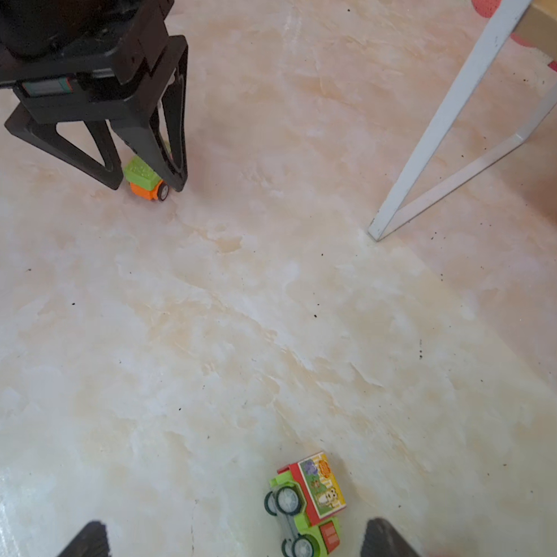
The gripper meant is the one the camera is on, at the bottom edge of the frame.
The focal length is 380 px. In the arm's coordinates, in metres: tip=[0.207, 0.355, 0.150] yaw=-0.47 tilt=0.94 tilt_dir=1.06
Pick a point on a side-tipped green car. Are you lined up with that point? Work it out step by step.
Side-tipped green car: pixel (307, 510)
Where the gripper would land if lowered straight down: (217, 535)
Error right in the image ≈ 0.046 m
Error up in the image ≈ 0.010 m
Image right, in the arm's axes = (cos(yaw), sin(yaw)) = (cos(-0.47), sin(-0.47)) = (0.892, -0.453)
Image up, in the arm's axes = (-sin(yaw), cos(yaw)) = (0.453, 0.892)
Move = error right × image right + error up × image up = 0.046 × (0.892, -0.453) + 0.010 × (0.453, 0.892) = (0.046, -0.012) m
Target = tip + move = (0.207, 0.355) + (0.046, -0.012) = (0.253, 0.343) m
Distance to move = √(0.046² + (-0.012)²) = 0.048 m
Lined up (within 0.02 m)? 0.048 ≥ 0.02, so no
